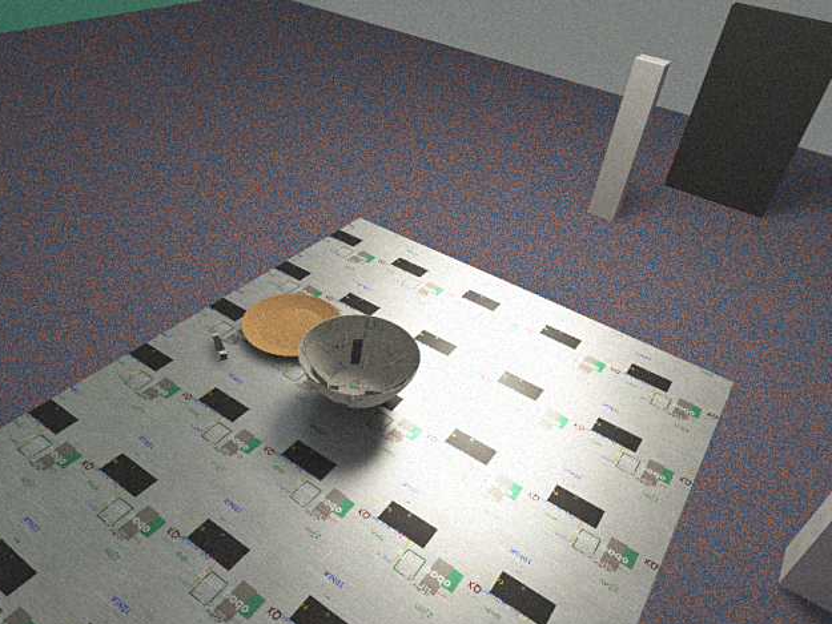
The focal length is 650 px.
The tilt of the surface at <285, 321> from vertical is 90°.
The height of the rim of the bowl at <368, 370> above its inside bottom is 0.07m.
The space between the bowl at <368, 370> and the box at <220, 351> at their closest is 0.14m.
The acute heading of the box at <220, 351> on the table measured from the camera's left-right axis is 62°.
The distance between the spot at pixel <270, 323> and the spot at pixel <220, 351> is 0.11m.
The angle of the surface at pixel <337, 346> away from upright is 36°.
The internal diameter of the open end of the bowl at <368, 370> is 0.18m.
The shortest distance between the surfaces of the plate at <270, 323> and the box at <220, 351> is 0.04m.
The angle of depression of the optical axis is 37°.
